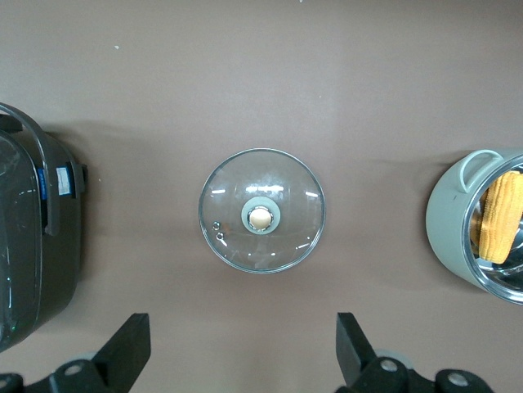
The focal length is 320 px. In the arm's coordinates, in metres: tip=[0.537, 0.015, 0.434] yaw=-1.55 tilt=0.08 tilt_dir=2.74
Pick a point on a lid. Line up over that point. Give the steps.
Lid: at (262, 201)
Going straight down, the gripper lands at: (266, 196)
Error right in the image ≈ -0.006 m
Error up in the image ≈ -0.006 m
Image right, in the arm's axes = (cos(yaw), sin(yaw)) = (cos(-1.55), sin(-1.55)) = (0.021, -1.000)
Image up, in the arm's axes = (-sin(yaw), cos(yaw)) = (1.000, 0.021)
Move = error right * image right + error up * image up = -0.006 * (0.021, -1.000) + (-0.006) * (1.000, 0.021) = (-0.006, 0.006) m
Target = tip + move = (0.537, 0.015) + (-0.006, 0.006) = (0.531, 0.021) m
Distance to move = sqrt((-0.006)^2 + 0.006^2) = 0.008 m
Already lined up (within 0.02 m)? 0.008 < 0.02, so yes
